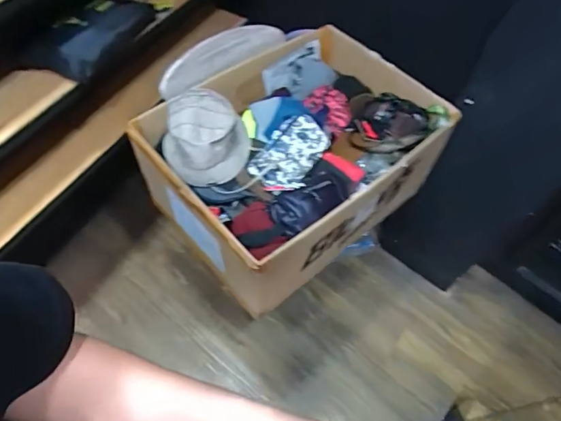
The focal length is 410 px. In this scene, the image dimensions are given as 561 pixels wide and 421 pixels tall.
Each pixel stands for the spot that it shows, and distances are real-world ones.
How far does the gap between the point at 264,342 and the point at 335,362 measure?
275 mm

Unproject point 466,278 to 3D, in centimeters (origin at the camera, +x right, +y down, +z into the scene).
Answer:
(69.2, 25.5, 154.5)

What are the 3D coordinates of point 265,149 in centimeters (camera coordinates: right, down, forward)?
(-3.5, -14.8, 100.4)

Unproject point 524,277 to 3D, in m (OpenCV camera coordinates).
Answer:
(0.849, 0.233, 1.441)

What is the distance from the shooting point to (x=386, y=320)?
1.582 m

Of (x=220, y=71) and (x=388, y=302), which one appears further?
(x=388, y=302)

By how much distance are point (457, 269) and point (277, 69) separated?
96.1 cm

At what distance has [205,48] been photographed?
106.8cm

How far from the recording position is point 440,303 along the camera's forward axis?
1.595m

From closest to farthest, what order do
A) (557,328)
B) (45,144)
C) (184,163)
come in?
(184,163)
(45,144)
(557,328)

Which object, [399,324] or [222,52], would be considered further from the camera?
[399,324]

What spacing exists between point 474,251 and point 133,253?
128.1cm

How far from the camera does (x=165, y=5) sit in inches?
42.70

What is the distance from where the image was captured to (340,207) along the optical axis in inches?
35.12

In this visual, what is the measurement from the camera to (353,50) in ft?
3.935

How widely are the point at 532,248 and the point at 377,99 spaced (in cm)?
72.8

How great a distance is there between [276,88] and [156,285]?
2.888 feet

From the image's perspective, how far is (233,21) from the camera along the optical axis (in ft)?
4.676

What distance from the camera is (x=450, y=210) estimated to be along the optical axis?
1.395 meters

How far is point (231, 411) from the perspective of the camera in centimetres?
33.5

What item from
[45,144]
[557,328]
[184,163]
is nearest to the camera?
[184,163]

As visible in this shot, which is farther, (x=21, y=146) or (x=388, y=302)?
(x=388, y=302)

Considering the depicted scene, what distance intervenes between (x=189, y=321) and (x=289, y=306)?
0.389 metres
